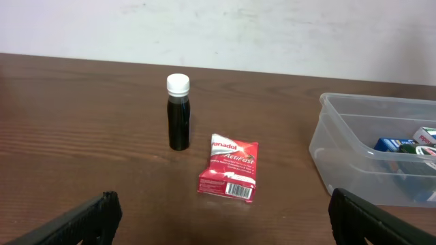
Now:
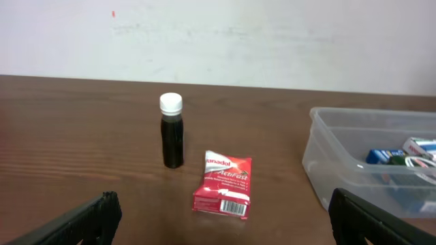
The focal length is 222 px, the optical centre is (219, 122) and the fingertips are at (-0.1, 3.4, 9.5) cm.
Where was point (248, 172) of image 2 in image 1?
[254, 156]
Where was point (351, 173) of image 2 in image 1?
[360, 161]
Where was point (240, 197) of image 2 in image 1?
[246, 180]
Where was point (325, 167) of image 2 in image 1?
[332, 154]
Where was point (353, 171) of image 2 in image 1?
[364, 157]
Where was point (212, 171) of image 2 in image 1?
[219, 154]
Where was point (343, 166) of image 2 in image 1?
[352, 152]
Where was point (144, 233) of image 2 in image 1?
[150, 213]
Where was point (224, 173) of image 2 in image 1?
[230, 156]
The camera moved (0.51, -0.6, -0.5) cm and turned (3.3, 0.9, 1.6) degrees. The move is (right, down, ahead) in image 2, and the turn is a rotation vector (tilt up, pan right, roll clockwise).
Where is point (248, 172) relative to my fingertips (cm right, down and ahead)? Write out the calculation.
In image 1: (254, 156)
Lens distortion: small
With the camera's turn undone = (254, 156) rotated by (-3.3, -0.9, -1.6) degrees = (252, 168)
Parallax in x = 252 - 248 = 4 px, too small to triangulate
Estimated depth ≈ 30.2 cm
Right of the camera = (x - centre x) · depth / focal length = (248 - 219) · 30.2 / 222 = 3.9 cm
Down from the camera = (y - centre y) · depth / focal length = (172 - 122) · 30.2 / 222 = 6.8 cm
Offset = (right, down, depth) - fingertips = (3.9, 6.8, 30.2) - (-0.1, 3.4, 9.5) = (4.0, 3.4, 20.7) cm
Is that point where the fingertips would close? no
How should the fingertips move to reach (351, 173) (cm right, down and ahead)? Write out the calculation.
In image 1: (360, 161)
Lens distortion: small
With the camera's turn undone = (360, 161) rotated by (-3.3, -0.9, -1.6) degrees = (358, 170)
Parallax in x = 358 - 351 = 7 px, too small to triangulate
Estimated depth ≈ 23.5 cm
Right of the camera ≈ 14.1 cm
Down from the camera ≈ 5.5 cm
Offset = (right, down, depth) - fingertips = (14.1, 5.5, 23.5) - (-0.1, 3.4, 9.5) = (14.2, 2.1, 14.0) cm
Is that point where the fingertips would close? no
